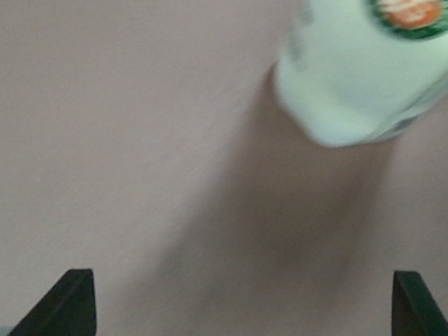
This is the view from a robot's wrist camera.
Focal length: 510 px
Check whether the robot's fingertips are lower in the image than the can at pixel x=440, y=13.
yes
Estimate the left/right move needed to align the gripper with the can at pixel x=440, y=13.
right by 0.056 metres
